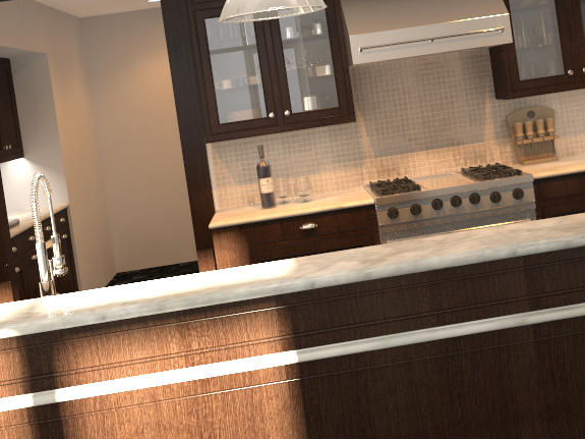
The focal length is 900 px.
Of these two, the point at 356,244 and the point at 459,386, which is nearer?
the point at 459,386

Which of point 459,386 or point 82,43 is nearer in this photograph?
point 459,386

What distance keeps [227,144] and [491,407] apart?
136 inches

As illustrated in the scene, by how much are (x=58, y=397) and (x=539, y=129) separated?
155 inches

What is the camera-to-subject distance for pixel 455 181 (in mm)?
5272

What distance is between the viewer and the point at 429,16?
5017 millimetres

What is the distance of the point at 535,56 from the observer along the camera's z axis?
17.4 feet

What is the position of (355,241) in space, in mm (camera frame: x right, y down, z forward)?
(358, 123, 5131)

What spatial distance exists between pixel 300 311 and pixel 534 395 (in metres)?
0.67

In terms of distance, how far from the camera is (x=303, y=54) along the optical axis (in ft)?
17.3

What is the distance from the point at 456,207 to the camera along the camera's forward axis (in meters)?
5.06

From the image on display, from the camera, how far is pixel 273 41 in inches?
207

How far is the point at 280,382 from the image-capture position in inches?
95.8

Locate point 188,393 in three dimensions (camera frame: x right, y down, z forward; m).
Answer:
(-0.27, 0.44, 2.43)

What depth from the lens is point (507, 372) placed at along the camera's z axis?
8.05 feet

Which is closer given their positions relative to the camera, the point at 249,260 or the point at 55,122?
the point at 249,260

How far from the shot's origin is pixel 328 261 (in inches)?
101

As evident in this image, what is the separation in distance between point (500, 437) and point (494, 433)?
2cm

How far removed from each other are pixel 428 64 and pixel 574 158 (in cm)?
108

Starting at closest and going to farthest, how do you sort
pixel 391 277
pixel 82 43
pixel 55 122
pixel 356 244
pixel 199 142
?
pixel 391 277 < pixel 356 244 < pixel 199 142 < pixel 55 122 < pixel 82 43

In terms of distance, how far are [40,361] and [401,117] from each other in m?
3.63

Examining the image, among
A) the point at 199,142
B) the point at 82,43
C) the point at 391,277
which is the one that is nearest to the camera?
the point at 391,277

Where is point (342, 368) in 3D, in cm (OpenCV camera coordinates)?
(13, 39, 243)
